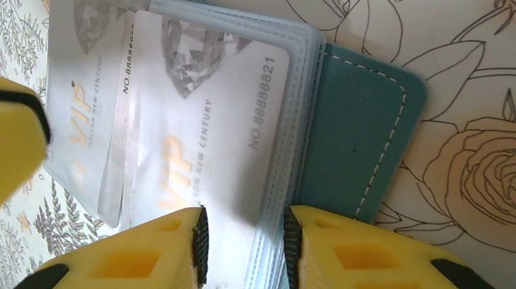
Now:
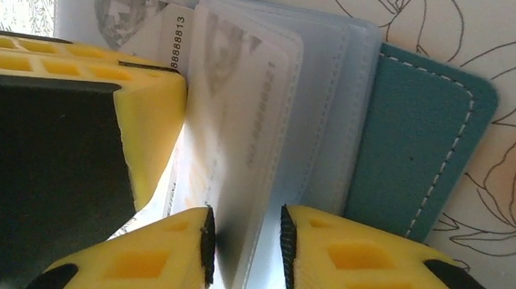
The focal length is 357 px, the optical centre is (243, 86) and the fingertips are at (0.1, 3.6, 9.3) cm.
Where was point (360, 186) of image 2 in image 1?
[310, 179]
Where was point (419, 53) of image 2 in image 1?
[365, 54]
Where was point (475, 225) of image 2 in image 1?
[415, 217]
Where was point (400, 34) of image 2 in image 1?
[347, 37]
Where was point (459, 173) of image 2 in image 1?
[396, 162]
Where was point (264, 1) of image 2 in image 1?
[223, 6]
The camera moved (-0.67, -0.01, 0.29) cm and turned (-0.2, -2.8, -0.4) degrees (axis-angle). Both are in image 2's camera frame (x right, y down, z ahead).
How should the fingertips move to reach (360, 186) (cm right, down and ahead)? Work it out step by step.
Same point in image 1: (310, 179)
Lens distortion: small
With the camera's turn undone = (310, 179) rotated by (0.2, 2.8, 0.4) degrees = (328, 179)
Disparity in x = 328 - 360 = -32 px
Pixels from centre = 328 - 243 = 85 px
Depth = (focal length * move right - pixels from centre * move ahead) / disparity = (357 * (-0.67) - 85 * 0.29) / (-32) = (-239.19 - 24.65) / (-32) = -263.84 / (-32) = 8.2 cm
Right of the camera = (x - centre x) * depth / focal length = (360 - 243) * 8.2 / 357 = 2.7 cm
Down from the camera = (y - centre y) * depth / focal length = (186 - 86) * 8.2 / 357 = 2.3 cm
From the fingertips = (right, down, depth) - fingertips = (2.7, 2.3, 8.2) - (0.1, 3.6, 9.3) = (2.6, -1.3, -1.1) cm
Between the fingers? maybe
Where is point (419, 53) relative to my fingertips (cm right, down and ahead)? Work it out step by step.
Same point in image 1: (365, 54)
Lens distortion: small
With the camera's turn undone = (365, 54) rotated by (0.2, 2.8, 0.4) degrees = (385, 53)
Disparity in x = 385 - 419 = -34 px
Pixels from centre = 385 - 243 = 142 px
Depth = (focal length * move right - pixels from centre * move ahead) / disparity = (357 * (-0.67) - 142 * 0.29) / (-34) = (-239.19 - 41.18) / (-34) = -280.37 / (-34) = 8.2 cm
Right of the camera = (x - centre x) * depth / focal length = (419 - 243) * 8.2 / 357 = 4.0 cm
Down from the camera = (y - centre y) * depth / focal length = (53 - 86) * 8.2 / 357 = -0.8 cm
From the fingertips = (right, down, depth) - fingertips = (4.0, -0.8, 8.2) - (0.1, 3.6, 9.3) = (3.9, -4.4, -1.1) cm
Between the fingers? no
